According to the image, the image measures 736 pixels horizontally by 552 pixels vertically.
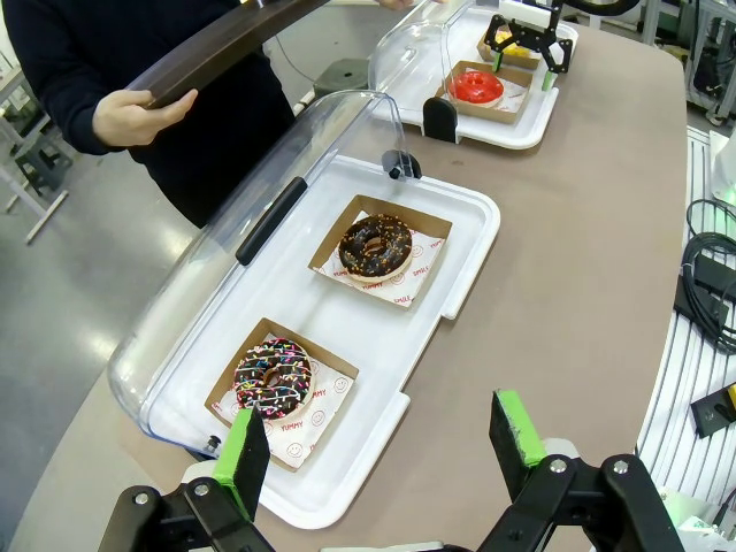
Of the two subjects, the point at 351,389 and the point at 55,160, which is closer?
the point at 351,389

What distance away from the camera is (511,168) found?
1.886 ft

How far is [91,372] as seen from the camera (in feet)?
5.420

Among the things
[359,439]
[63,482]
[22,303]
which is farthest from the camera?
[22,303]

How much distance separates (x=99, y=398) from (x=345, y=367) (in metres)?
1.666

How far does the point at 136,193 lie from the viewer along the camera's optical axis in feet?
7.260

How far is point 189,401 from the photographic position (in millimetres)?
473

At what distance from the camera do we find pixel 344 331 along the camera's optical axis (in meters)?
0.487

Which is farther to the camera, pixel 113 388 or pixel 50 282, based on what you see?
pixel 50 282

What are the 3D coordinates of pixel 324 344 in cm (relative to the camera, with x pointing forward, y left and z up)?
(48.3, 5.1, -7.4)

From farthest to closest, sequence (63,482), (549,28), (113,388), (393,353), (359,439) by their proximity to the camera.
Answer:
(63,482), (549,28), (393,353), (359,439), (113,388)

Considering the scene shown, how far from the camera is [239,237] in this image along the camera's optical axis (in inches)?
14.34

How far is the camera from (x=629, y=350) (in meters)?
0.415

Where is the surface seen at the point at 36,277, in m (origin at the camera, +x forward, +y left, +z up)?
(2.083, 2.146, 0.025)

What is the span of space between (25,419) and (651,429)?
254.3cm

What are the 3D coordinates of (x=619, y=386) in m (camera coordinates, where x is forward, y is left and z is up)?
(0.399, -0.282, -0.118)

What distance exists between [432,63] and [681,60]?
208.1 centimetres

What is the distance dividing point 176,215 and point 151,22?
1.697 m

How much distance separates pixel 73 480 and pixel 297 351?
1.731m

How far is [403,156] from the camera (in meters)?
0.529

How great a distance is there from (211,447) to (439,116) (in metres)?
0.544

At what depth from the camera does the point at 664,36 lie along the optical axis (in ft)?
5.465
